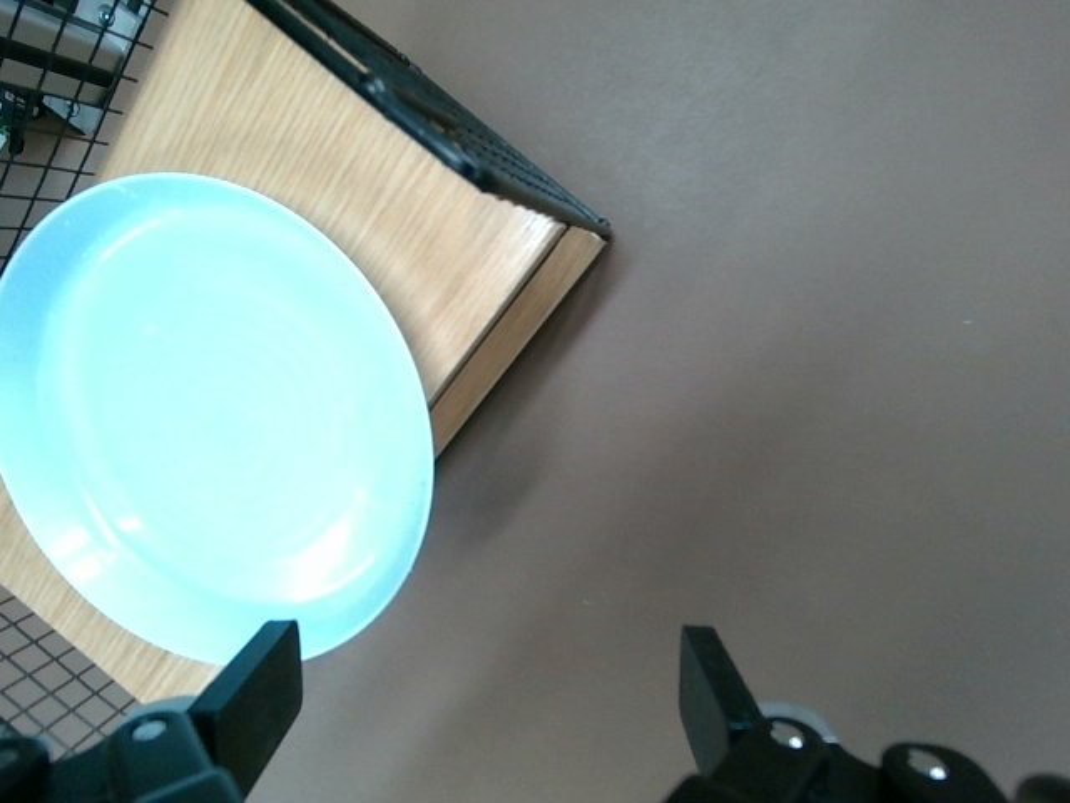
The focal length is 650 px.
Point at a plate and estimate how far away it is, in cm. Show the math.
Location: (218, 452)
Endpoints: (216, 179), (216, 661)
Size in the image = 661 - 179 = 482 px
Actual size ≈ 18.3 cm
Depth = focal length · actual size / size in the image = 650 · 18.3 / 482 = 24.7 cm
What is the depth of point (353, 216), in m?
0.224
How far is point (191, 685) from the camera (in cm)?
28.7
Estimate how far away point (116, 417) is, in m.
0.258
